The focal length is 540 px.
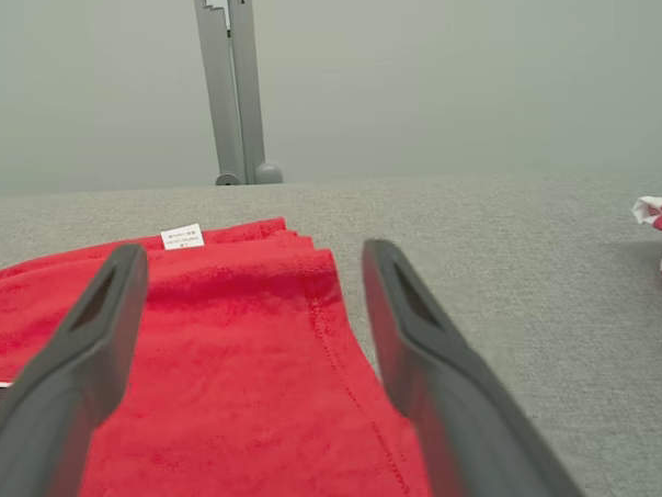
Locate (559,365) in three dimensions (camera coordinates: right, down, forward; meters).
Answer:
(0.104, 0.054, 0.275)

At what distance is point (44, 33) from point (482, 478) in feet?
2.566

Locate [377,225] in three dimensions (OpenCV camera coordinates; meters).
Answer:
(0.031, -0.016, 0.388)

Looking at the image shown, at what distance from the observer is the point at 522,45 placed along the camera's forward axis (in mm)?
714

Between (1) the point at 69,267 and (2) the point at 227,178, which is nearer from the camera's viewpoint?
(1) the point at 69,267

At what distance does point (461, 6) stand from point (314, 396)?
597 millimetres

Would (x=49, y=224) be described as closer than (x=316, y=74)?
Yes

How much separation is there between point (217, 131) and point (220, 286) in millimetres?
525

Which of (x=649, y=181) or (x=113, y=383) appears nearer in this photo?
(x=113, y=383)

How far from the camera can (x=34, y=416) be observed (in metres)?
0.068

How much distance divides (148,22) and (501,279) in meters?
0.564

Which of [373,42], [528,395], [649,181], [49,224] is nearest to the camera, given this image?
[528,395]

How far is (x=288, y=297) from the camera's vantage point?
0.919 feet

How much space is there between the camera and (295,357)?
0.843 ft

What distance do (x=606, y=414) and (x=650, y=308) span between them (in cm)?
8.6

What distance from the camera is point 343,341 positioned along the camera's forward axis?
0.901 feet

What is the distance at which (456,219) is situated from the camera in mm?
394

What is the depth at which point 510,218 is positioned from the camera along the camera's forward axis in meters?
0.396

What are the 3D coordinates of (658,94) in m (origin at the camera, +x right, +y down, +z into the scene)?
(0.416, -0.198, 0.755)

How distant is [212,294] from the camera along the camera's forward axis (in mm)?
273

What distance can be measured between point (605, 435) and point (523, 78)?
59.0 centimetres

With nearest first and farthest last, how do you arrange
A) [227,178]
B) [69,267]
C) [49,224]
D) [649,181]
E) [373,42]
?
[69,267] → [49,224] → [649,181] → [373,42] → [227,178]

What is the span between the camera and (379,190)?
1.449ft
